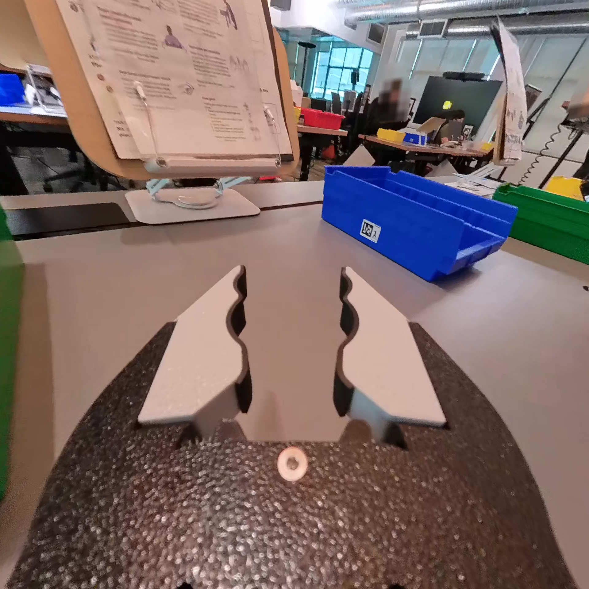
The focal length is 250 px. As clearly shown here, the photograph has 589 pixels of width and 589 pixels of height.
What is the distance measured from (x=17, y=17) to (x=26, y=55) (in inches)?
4.43

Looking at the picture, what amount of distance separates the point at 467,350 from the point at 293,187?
591 mm

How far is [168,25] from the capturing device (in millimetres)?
317

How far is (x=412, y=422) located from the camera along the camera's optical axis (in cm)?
6.2

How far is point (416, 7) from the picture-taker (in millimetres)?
4989

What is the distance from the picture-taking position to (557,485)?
0.180 meters

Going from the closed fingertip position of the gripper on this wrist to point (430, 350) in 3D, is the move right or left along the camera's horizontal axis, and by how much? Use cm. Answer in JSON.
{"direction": "right", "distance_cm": 4.5}

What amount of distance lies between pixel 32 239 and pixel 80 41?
243 millimetres

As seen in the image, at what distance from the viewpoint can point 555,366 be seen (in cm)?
28.0

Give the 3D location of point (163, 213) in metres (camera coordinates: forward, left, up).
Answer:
(0.436, 0.232, 0.144)

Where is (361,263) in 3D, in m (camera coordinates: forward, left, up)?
(0.406, -0.110, 0.051)

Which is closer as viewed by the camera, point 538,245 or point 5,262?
point 5,262

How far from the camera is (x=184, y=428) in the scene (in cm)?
6.0

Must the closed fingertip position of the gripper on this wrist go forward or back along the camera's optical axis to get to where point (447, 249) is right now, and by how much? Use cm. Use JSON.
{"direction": "forward", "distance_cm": 19.2}

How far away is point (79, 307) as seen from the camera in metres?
0.246

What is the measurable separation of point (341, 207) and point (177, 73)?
31.5 centimetres

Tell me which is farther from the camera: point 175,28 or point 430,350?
point 175,28

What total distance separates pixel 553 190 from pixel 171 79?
5.487 feet

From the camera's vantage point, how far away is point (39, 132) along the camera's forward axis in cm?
112.8

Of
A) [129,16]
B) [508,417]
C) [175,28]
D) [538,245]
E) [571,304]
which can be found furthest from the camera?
[538,245]

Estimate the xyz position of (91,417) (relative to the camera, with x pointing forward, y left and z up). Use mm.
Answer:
(62, 51, -31)

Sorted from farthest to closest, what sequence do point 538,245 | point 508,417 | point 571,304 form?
point 538,245 → point 571,304 → point 508,417

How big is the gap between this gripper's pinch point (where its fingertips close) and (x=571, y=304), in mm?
515

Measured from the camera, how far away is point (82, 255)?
1.024ft

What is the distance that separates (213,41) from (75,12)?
0.160 metres

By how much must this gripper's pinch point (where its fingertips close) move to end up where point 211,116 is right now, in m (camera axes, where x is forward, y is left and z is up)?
(0.210, 0.121, 0.246)

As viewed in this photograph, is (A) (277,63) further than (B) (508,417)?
Yes
